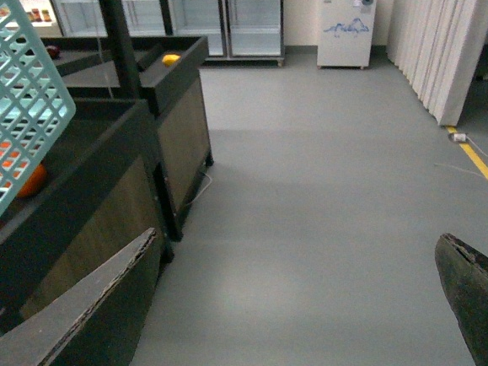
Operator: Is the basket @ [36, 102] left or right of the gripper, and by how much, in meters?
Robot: 0.293 meters to the left.
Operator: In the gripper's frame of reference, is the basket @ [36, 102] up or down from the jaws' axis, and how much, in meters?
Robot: 0.064 meters down.
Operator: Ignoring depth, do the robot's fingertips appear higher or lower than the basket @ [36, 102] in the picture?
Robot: Lower.
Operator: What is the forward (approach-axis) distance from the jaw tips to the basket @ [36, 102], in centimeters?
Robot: 31.3 centimeters.
